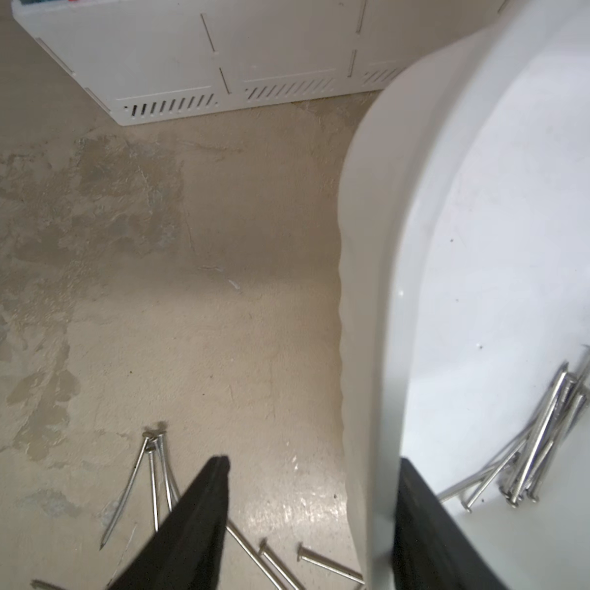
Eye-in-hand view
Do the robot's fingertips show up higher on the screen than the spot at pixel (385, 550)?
yes
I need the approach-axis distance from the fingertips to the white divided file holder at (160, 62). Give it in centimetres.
15.7 cm
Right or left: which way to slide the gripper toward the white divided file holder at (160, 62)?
left
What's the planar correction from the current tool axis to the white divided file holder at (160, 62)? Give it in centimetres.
left: 8.7 cm and up: 11.0 cm
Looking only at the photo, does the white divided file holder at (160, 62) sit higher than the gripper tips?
yes
